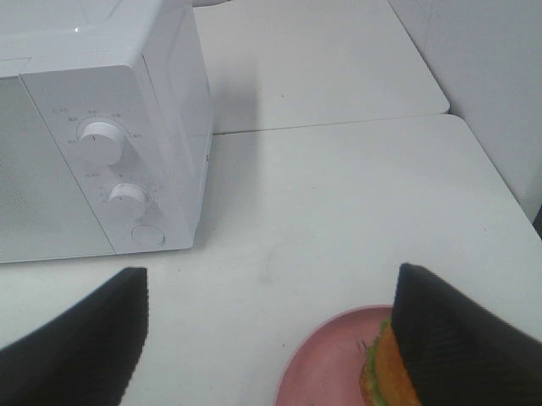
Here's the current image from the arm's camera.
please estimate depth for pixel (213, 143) About 0.669 metres from the camera.
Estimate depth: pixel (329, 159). It's 0.617 metres away.
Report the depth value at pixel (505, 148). Close to 0.554 metres.
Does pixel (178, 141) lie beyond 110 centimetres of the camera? No
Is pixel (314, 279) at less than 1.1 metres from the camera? Yes
